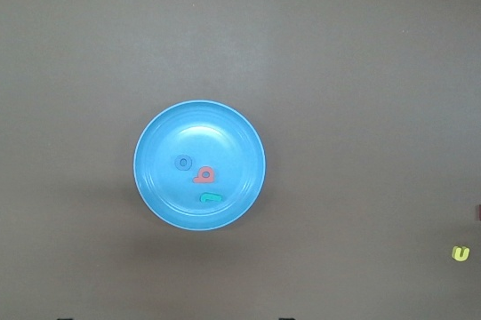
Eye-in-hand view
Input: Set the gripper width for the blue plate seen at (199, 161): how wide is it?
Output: 7.7 inches
